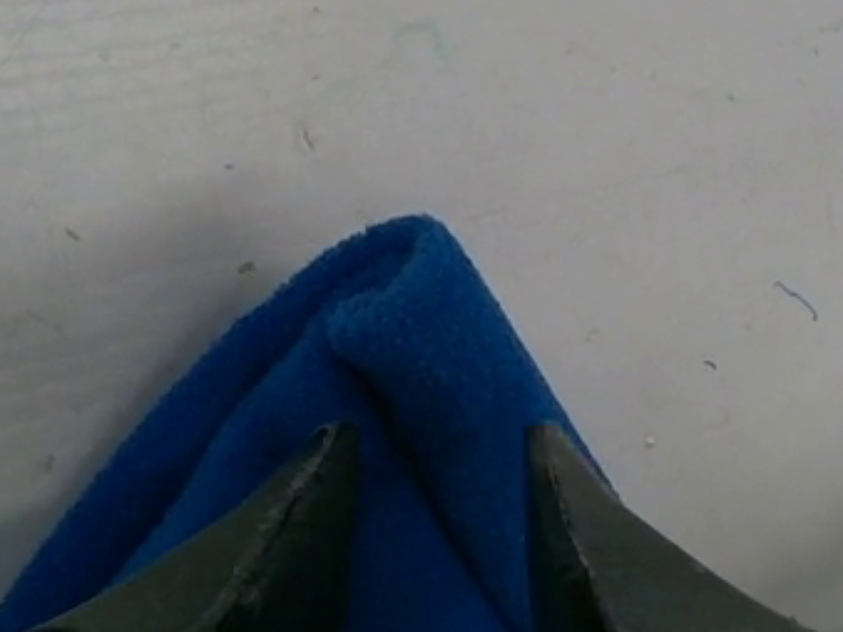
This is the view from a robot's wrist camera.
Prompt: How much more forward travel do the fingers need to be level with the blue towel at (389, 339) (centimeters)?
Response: Approx. 2.3 cm

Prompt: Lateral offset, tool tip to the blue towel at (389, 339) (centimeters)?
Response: Left: 1.0 cm

